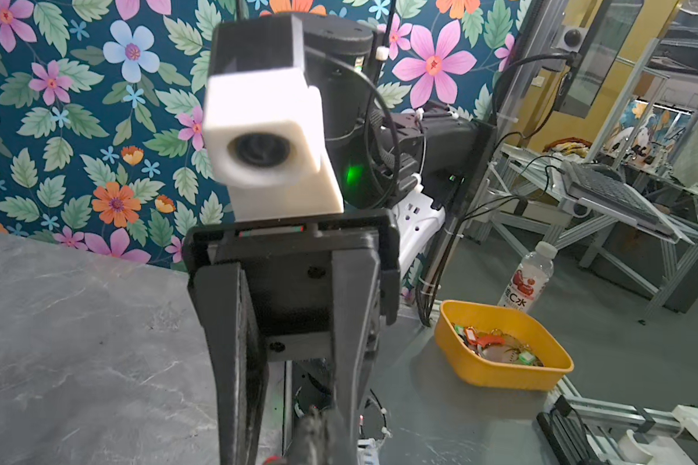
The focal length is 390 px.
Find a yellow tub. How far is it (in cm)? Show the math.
Position in the image: (480, 317)
Opposite edges: (435, 338), (571, 358)
Size in pixels = sqrt((571 - 435)**2 + (358 - 338)**2) = 137 px
Real size ~ 26.2 cm
Distance = focal length * real size / size in pixels = 390 * 26.2 / 137 = 74.6 cm
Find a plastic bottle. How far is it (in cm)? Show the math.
Position in the image: (534, 271)
Opposite edges: (513, 308), (551, 244)
Size in pixels = sqrt((551 - 513)**2 + (308 - 244)**2) = 74 px
Real size ~ 15.6 cm
Distance = focal length * real size / size in pixels = 390 * 15.6 / 74 = 82.2 cm
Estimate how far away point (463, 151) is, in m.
0.48
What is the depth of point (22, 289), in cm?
59.4
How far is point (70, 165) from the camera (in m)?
0.72
